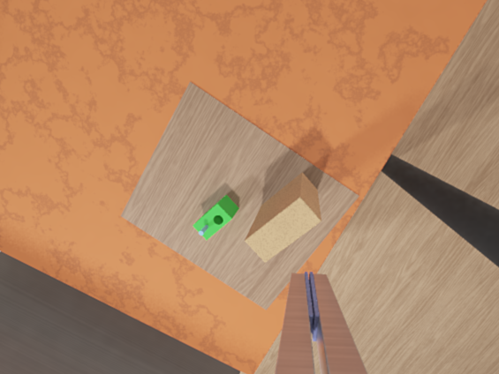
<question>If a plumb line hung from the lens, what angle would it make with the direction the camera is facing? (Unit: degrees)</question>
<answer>21 deg</answer>
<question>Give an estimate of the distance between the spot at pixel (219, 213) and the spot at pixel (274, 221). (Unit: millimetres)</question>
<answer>139 millimeters</answer>
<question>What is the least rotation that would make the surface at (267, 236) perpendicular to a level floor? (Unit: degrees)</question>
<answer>90 deg</answer>
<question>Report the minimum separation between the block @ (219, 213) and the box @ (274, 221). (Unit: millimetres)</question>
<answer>43 millimeters</answer>
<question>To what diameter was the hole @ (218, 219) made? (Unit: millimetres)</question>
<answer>18 millimeters</answer>
